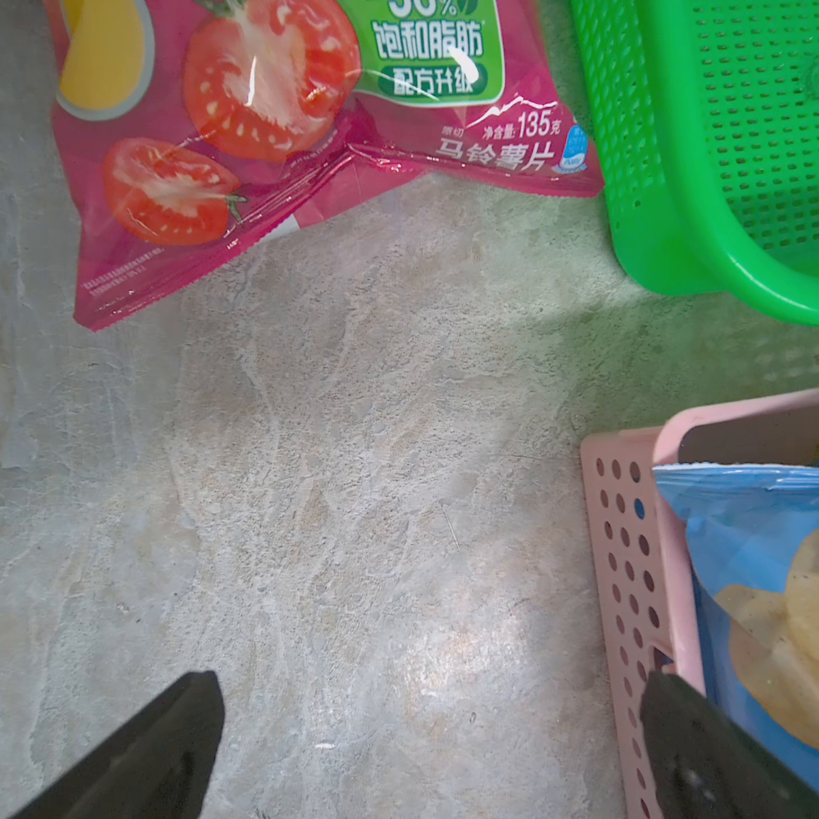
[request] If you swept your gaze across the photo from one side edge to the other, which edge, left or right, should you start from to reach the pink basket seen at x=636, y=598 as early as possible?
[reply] right
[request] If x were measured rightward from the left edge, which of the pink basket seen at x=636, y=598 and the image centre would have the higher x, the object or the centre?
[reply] the object
